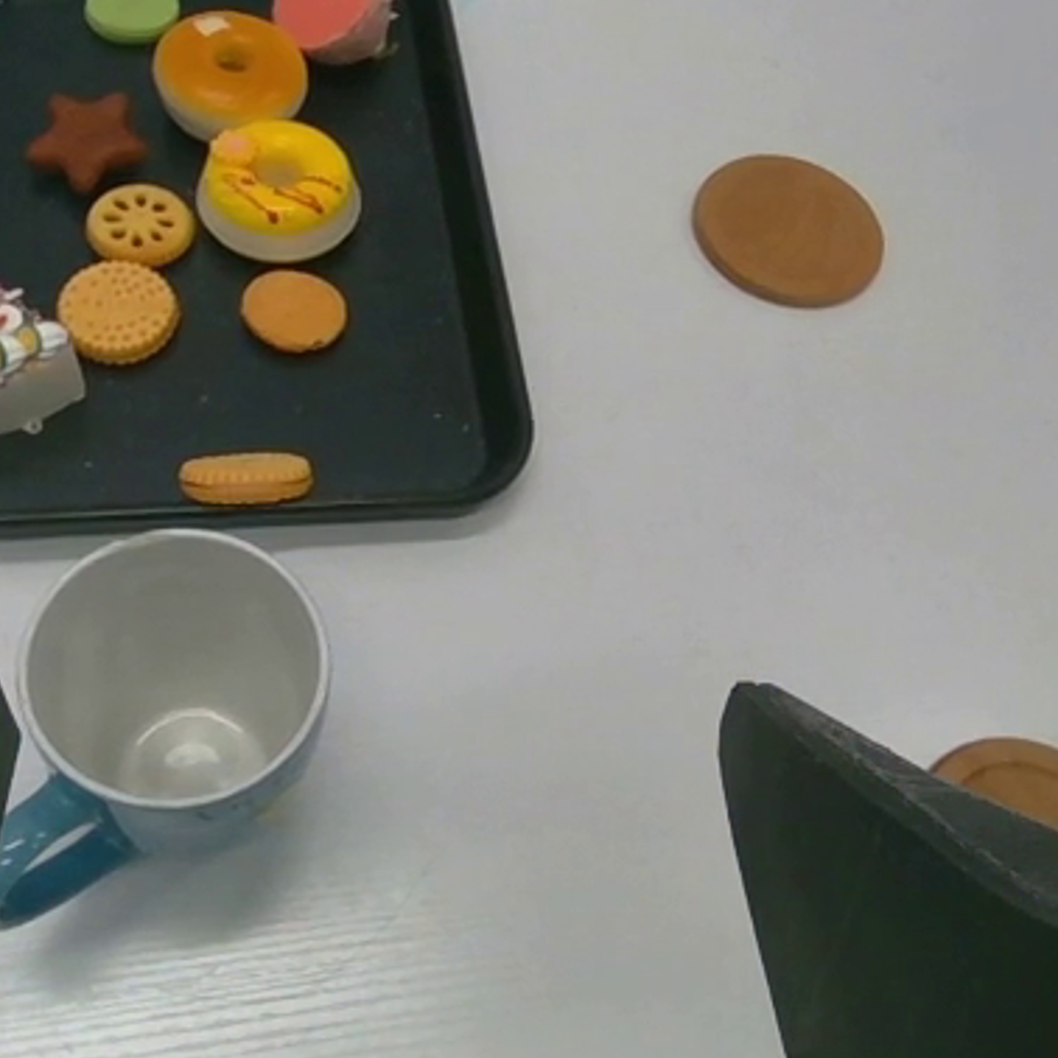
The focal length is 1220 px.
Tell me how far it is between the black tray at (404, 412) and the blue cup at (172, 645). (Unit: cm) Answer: 16.2
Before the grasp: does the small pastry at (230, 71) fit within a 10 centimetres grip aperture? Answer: Yep.
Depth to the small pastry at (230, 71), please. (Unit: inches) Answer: 21.2
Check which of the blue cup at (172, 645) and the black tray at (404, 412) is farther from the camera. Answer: black tray
